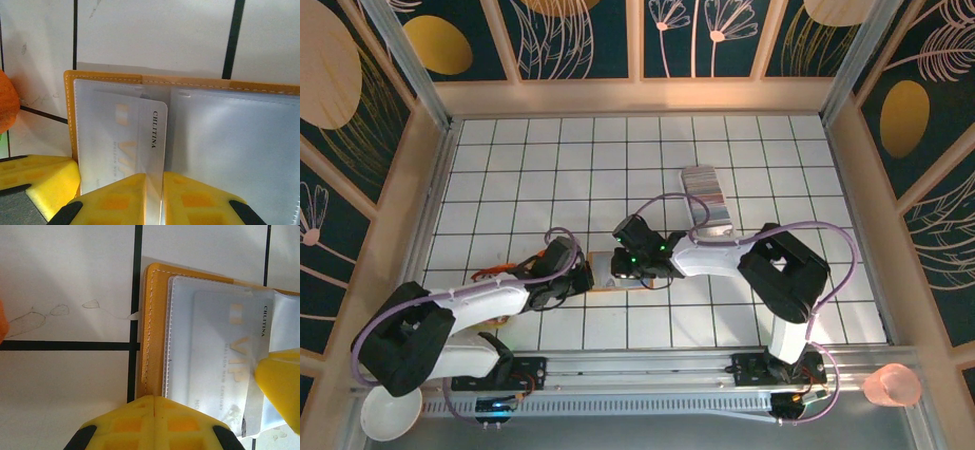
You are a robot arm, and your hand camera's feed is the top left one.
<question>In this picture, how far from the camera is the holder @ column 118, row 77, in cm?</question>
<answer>It's 10.8 cm away.</answer>
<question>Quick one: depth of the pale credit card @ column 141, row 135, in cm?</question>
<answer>10.1 cm, roughly.</answer>
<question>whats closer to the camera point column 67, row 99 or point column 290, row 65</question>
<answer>Point column 290, row 65 is nearer.</answer>
